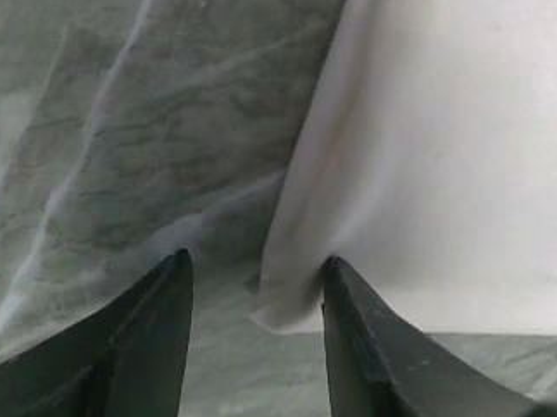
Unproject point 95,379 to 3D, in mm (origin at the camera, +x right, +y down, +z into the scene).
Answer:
(-22, 21, 83)

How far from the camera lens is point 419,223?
0.520ft

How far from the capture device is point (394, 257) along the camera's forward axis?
162 mm

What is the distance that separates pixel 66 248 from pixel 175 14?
0.05m

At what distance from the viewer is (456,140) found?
15.0cm

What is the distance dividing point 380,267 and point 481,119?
0.138ft

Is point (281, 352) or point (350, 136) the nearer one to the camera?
point (350, 136)

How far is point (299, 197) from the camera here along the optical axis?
0.489ft

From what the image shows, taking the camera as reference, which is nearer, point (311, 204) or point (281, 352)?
point (311, 204)

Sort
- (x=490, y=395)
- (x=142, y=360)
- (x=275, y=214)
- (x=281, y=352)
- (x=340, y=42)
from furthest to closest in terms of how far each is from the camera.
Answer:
(x=281, y=352), (x=275, y=214), (x=340, y=42), (x=142, y=360), (x=490, y=395)

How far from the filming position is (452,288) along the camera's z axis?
17.3 centimetres

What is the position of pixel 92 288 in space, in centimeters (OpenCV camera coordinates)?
(-4.1, 1.7, 14.8)

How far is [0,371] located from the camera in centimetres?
8.5

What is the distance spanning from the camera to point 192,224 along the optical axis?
14.7cm

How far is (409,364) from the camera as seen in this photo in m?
0.09

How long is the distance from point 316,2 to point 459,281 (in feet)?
0.27

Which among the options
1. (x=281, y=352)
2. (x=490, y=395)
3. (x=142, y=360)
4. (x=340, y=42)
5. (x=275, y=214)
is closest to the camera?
(x=490, y=395)

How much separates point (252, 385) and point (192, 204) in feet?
0.21

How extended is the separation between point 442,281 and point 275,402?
0.06 metres

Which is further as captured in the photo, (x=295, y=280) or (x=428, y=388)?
(x=295, y=280)

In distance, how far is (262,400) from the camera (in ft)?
0.62

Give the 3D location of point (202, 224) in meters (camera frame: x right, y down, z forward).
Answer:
(-0.016, 0.004, 0.148)

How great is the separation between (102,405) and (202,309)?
0.261 feet
